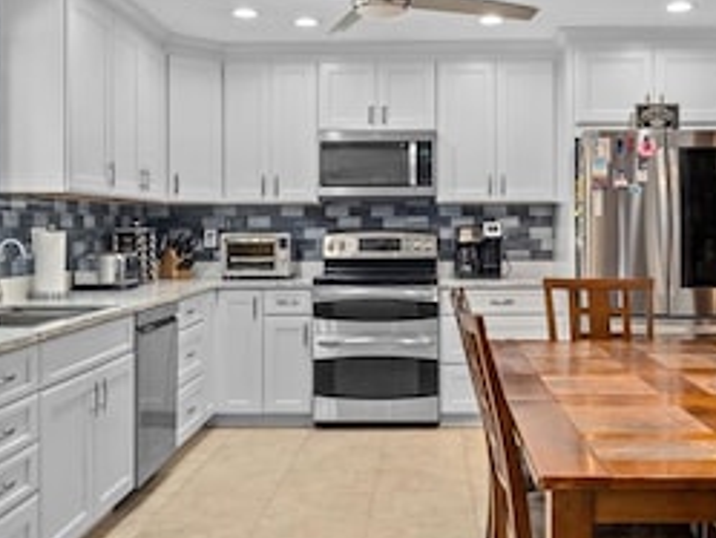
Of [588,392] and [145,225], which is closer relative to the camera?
[588,392]

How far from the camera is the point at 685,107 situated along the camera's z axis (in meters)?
4.96

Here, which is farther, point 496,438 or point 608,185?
point 608,185

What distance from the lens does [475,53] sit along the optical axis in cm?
525

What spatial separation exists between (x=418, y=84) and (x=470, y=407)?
1.97 metres

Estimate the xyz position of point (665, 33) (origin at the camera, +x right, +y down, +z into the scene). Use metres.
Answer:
(1.83, -1.40, 4.96)

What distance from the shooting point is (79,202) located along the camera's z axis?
4639 millimetres

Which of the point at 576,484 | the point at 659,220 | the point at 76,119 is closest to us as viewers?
the point at 576,484

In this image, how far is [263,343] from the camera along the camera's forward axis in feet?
16.7

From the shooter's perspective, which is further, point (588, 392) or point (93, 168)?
point (93, 168)

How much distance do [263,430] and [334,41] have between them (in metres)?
2.34

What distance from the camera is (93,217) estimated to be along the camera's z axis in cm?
484

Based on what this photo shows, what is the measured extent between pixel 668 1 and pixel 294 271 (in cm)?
267

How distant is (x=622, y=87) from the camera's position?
16.4 feet

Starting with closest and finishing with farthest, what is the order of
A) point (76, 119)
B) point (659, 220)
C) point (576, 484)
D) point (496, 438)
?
point (576, 484), point (496, 438), point (76, 119), point (659, 220)

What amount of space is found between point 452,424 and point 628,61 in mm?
2368

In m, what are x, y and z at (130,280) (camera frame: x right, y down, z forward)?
(-1.18, 0.05, 4.64)

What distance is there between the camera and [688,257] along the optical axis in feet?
15.5

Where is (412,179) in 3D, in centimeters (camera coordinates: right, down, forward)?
(34, -55, 521)

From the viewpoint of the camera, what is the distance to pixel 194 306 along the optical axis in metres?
4.69

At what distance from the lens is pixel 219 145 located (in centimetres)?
542

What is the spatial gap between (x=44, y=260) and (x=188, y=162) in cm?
155

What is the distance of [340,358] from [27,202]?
6.14 feet
